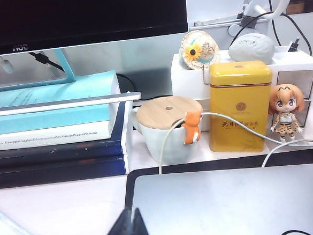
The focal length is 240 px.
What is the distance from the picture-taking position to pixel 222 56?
1.490 feet

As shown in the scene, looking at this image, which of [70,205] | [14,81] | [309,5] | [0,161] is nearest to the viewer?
[70,205]

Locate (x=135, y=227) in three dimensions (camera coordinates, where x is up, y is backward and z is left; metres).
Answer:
(-0.037, -0.082, 0.007)

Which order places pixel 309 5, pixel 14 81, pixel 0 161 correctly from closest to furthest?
pixel 0 161 → pixel 14 81 → pixel 309 5

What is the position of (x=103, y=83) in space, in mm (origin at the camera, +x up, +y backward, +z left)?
(64, -458, 101)

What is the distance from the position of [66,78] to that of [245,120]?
0.34m

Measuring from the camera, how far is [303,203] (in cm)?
26.0

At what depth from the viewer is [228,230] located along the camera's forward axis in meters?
0.24

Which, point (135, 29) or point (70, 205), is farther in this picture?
point (135, 29)

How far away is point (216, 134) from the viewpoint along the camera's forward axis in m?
0.38

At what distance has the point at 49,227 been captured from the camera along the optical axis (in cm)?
29.8

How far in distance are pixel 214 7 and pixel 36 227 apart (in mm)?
592

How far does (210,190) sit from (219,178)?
0.081 feet

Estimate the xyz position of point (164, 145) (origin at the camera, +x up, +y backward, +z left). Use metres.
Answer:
(-0.040, -0.351, -0.012)

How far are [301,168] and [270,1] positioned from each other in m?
0.38

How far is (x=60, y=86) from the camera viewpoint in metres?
0.46

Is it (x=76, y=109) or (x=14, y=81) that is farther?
(x=14, y=81)

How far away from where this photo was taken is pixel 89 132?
14.69 inches

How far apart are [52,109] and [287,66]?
0.36 m

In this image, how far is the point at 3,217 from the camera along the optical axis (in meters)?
0.32

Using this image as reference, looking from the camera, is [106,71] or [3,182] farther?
[106,71]

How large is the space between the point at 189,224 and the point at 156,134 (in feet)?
0.43

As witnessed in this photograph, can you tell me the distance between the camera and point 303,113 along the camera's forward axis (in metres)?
0.39
